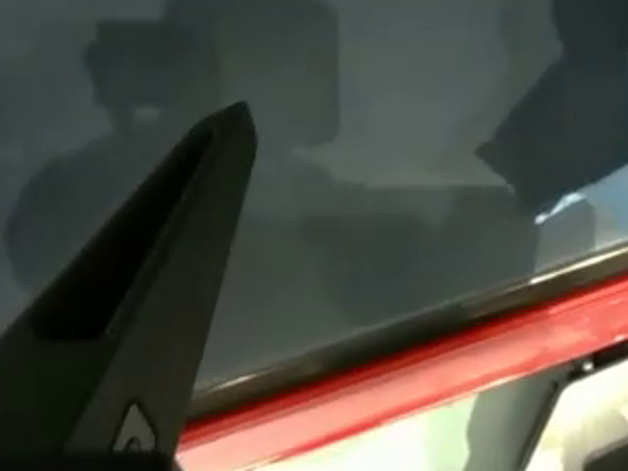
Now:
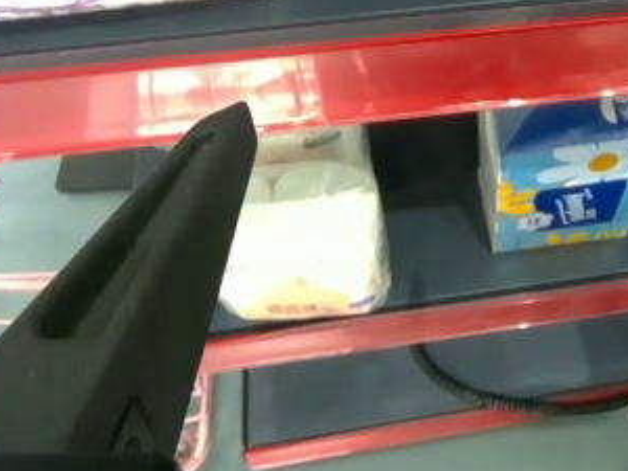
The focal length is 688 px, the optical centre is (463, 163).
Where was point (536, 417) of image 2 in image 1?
hidden
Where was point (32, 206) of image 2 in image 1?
out of view
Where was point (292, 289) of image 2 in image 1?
hidden
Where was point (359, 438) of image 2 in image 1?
hidden
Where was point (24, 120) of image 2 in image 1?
out of view
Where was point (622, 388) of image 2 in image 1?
hidden
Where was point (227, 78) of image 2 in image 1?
out of view
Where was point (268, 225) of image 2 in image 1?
hidden
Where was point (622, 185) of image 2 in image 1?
hidden
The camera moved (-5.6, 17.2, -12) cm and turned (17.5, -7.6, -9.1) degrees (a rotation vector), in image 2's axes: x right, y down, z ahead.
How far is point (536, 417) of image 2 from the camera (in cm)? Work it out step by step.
Same point in image 1: hidden, so can't triangulate
Estimated depth ≈ 102.9 cm
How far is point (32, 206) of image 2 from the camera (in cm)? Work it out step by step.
Same point in image 1: out of view, so can't triangulate
Estimated depth ≈ 117.9 cm
